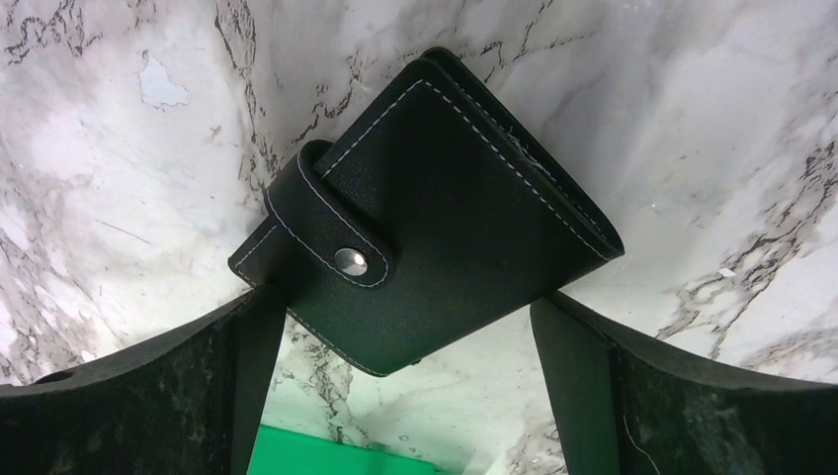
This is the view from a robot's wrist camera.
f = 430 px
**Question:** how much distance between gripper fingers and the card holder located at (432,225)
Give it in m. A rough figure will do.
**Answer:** Close to 0.04 m.

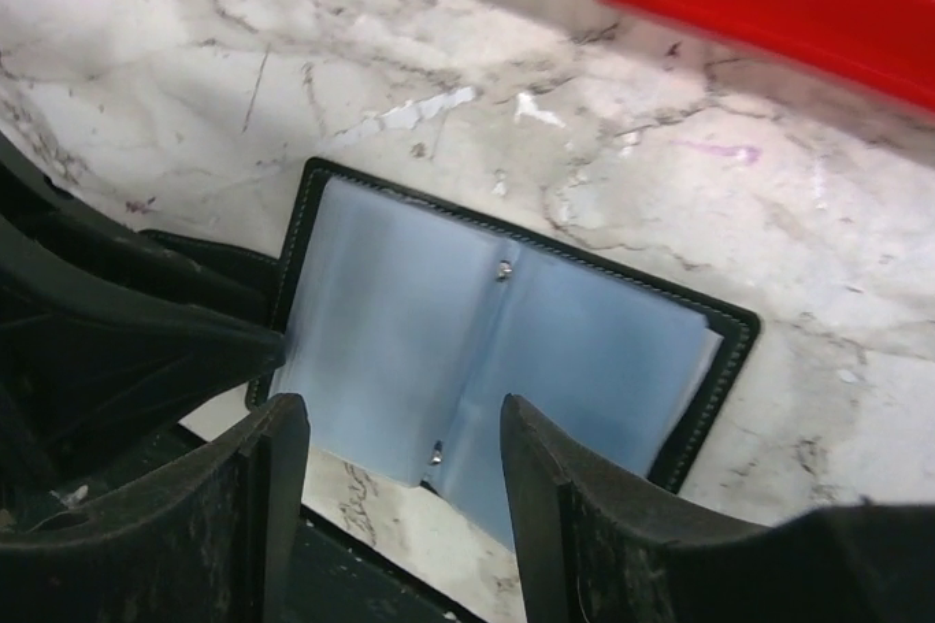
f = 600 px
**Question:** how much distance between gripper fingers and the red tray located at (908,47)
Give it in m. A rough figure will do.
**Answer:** Close to 0.15 m.

